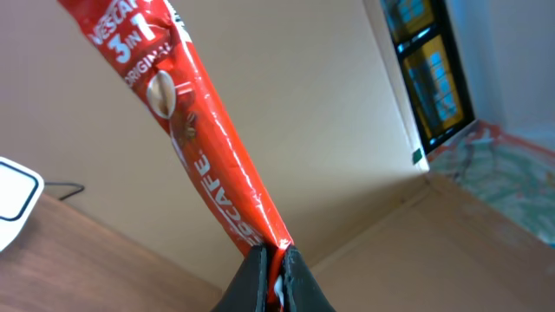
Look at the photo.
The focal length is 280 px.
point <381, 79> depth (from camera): 66.5 centimeters.
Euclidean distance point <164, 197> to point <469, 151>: 257.5 centimeters.
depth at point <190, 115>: 8.3 centimeters.
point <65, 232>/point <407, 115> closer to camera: Point <65, 232>.
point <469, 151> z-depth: 237.3 centimeters.
